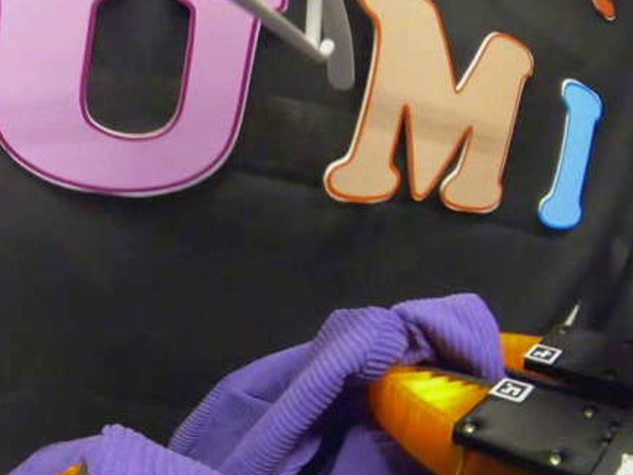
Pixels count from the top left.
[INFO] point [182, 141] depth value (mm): 447
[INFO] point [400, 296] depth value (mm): 650
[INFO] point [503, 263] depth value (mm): 736
